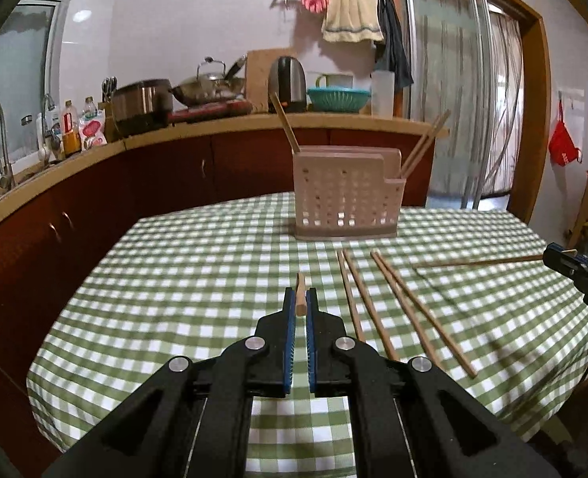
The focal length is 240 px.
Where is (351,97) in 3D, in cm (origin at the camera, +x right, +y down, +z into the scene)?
(22.9, -57.0, 84.6)

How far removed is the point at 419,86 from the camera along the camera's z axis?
3.953ft

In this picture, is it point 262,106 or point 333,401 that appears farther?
point 262,106

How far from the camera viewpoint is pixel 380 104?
0.90 metres

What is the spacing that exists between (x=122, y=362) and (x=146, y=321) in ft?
0.22

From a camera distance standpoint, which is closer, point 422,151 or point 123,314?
point 123,314

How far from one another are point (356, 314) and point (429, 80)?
167.4 centimetres

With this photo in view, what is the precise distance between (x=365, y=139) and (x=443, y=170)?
113.4cm

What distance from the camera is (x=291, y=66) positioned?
69.7cm

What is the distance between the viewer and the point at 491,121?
3.630ft

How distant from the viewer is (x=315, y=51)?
0.96 m

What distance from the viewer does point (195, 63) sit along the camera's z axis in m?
0.97

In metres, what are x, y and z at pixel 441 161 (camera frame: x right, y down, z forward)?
(1.015, -0.534, 1.407)

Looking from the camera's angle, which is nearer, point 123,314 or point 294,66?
point 123,314

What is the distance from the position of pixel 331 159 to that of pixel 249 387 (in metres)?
0.32

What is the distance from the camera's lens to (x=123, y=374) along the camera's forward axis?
0.594ft

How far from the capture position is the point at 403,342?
0.729ft
